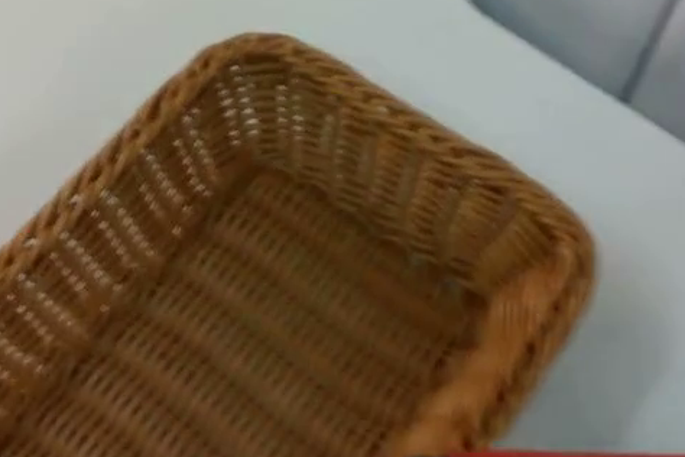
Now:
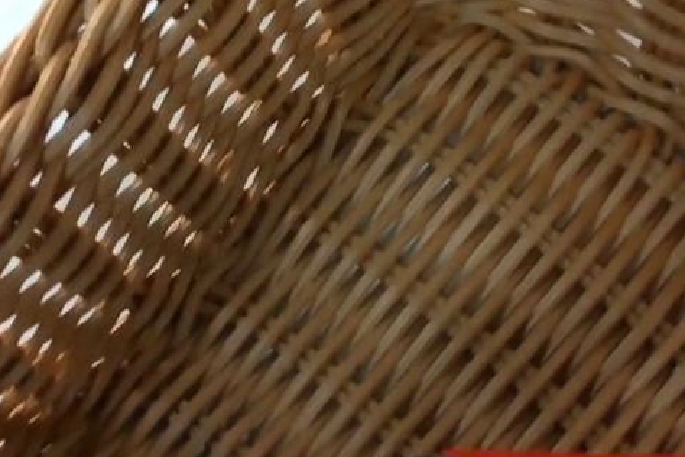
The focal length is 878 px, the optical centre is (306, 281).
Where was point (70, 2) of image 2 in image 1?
[115, 145]
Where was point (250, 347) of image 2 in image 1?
[173, 304]
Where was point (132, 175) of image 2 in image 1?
[128, 218]
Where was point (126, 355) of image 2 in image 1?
[113, 307]
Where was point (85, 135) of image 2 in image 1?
[114, 198]
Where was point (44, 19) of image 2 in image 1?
[102, 151]
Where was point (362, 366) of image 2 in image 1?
[225, 311]
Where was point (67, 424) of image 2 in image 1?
[85, 338]
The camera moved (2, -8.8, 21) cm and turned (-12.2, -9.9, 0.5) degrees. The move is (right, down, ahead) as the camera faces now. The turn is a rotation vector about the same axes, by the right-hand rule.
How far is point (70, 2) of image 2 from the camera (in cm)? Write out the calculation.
In image 1: (115, 145)
Lens distortion: small
With the camera's turn undone = (115, 145) rotated by (12.2, 9.9, -0.5) degrees = (262, -50)
Shift in x = 262 - 70 = 192 px
Pixels from centre = 262 - 306 = -44 px
Depth = (focal length * move right - pixels from centre * move ahead) / shift = (878 * 2 - (-44) * 21) / 192 = (1756 - (-924)) / 192 = 2680 / 192 = 14.0 cm
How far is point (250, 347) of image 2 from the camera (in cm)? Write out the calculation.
In image 1: (173, 304)
Lens distortion: small
With the camera's turn undone = (173, 304) rotated by (12.2, 9.9, -0.5) degrees = (325, 116)
Shift in y = 116 - 347 = -231 px
Pixels from centre = 116 - 281 = -165 px
Depth = (focal length * move down - pixels from centre * move ahead) / shift = (878 * (-8.8) - (-165) * 21) / (-231) = (-7726.4 - (-3465)) / (-231) = -4261.4 / (-231) = 18.4 cm
